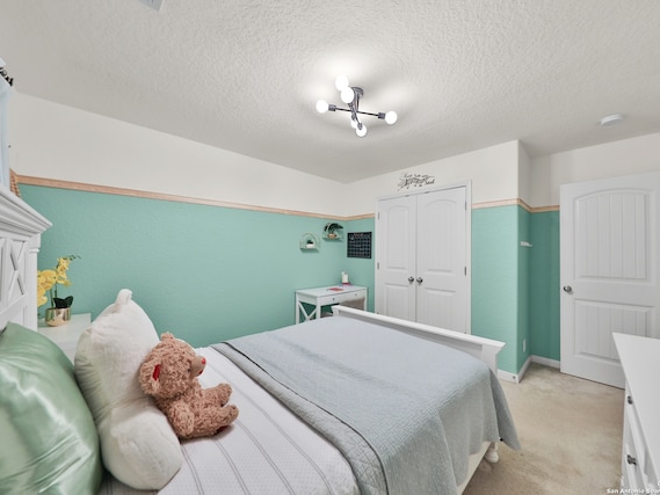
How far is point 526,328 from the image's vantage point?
9.26 ft

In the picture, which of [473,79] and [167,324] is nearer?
[473,79]

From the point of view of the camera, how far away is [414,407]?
3.47 ft

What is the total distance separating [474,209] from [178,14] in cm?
283

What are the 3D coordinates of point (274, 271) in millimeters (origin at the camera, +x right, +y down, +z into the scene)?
(-671, 298, 3252)

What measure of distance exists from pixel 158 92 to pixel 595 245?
13.0ft

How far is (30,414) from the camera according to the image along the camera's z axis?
1.86 feet

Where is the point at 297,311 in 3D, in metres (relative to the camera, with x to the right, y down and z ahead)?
(-0.41, 0.82, 3.41)

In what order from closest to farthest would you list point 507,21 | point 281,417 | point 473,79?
1. point 281,417
2. point 507,21
3. point 473,79

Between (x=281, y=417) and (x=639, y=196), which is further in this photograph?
(x=639, y=196)

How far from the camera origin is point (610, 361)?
239 centimetres

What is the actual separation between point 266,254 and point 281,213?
0.55 m

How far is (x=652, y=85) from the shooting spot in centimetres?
168

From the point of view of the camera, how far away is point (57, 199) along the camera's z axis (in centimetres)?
205

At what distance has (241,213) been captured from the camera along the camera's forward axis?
9.86ft

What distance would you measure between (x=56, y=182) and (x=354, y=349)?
8.24ft

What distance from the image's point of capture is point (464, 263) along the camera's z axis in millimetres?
2862

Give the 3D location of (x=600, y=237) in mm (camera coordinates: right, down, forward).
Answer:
(2586, -99, 2470)

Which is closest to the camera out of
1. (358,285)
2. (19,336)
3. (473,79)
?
(19,336)

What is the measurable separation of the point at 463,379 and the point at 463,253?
188cm

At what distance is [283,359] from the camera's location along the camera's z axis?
1.49 m

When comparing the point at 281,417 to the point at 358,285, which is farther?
the point at 358,285

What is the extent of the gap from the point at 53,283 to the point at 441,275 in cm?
334
